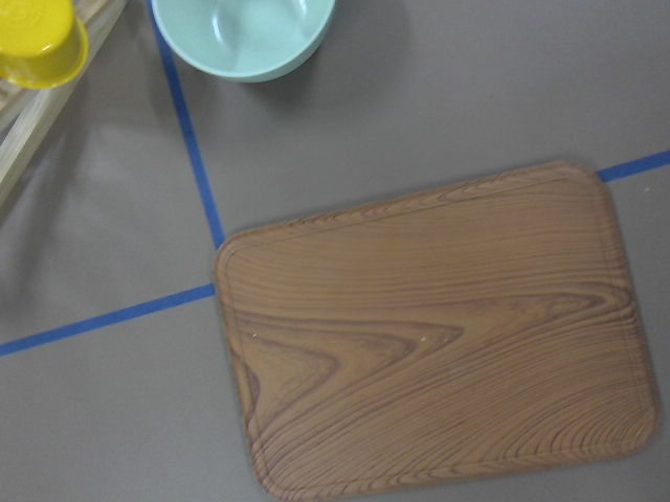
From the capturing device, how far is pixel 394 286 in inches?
14.63

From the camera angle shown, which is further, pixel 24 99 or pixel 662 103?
pixel 24 99

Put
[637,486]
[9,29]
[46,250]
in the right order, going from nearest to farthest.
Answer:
[9,29], [637,486], [46,250]

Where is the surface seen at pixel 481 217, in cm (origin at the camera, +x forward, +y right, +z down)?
(36.1, 10.8, -2.7)

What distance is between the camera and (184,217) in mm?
402

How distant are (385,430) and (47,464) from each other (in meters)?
0.291

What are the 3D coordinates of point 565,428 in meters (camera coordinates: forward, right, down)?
(0.354, 0.168, 0.127)

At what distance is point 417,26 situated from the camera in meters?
0.380

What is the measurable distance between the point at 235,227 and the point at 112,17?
7.98 inches

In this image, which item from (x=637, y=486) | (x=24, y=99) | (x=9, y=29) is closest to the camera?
(x=9, y=29)

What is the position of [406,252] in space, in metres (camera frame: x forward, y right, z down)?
(0.369, 0.054, -0.001)

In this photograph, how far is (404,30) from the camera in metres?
0.381

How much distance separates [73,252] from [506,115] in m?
0.370

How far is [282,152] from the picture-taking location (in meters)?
0.392

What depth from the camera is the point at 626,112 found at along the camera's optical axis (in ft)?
1.169

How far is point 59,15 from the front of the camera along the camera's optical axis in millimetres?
326

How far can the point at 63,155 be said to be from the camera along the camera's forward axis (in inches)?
16.49

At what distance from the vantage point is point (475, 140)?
371 millimetres

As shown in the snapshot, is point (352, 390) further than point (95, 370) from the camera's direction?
No

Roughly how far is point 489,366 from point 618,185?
0.535 ft

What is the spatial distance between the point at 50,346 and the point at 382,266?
0.958ft

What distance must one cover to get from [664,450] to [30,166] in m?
0.551

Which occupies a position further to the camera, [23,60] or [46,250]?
[46,250]
